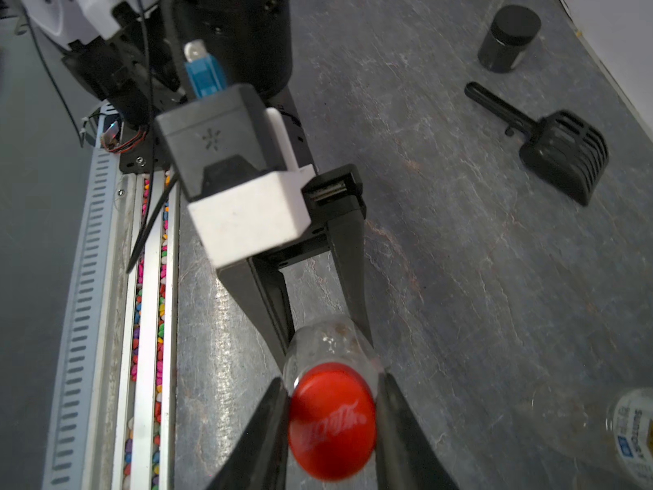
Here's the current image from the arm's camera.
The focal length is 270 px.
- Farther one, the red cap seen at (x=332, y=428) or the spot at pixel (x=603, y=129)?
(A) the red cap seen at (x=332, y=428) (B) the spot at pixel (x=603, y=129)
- (B)
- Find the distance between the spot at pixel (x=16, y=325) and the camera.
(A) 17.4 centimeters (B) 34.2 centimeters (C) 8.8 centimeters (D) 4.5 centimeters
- (B)
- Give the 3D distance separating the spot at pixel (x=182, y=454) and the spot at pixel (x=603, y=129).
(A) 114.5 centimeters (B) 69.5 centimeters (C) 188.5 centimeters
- (B)
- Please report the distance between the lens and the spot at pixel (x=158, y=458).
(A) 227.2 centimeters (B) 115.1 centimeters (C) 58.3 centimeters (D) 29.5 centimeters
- (D)
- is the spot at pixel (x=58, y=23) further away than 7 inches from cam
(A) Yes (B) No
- (A)
